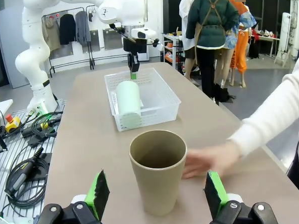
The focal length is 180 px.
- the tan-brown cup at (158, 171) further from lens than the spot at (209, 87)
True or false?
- False.
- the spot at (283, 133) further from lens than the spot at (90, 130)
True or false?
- True.
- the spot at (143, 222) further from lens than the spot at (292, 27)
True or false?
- False.
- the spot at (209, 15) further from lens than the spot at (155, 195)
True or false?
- True.
